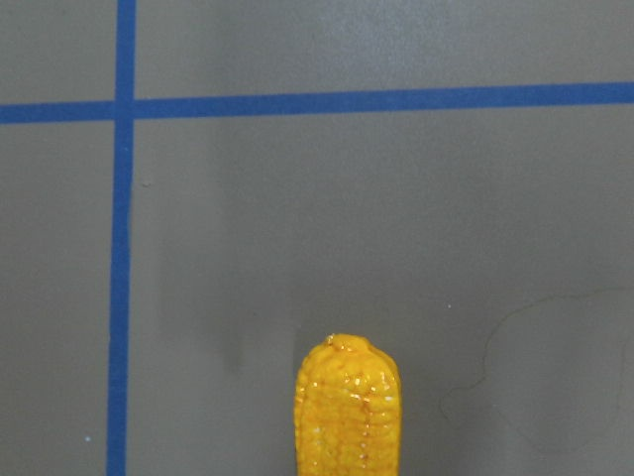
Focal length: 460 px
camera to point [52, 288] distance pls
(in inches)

8.4 inches

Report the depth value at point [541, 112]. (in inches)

7.9 inches

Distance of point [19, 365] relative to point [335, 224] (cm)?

16.2 centimetres

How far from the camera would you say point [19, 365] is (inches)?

8.4 inches

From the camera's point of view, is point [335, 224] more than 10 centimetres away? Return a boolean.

true

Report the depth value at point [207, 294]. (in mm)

208 millimetres

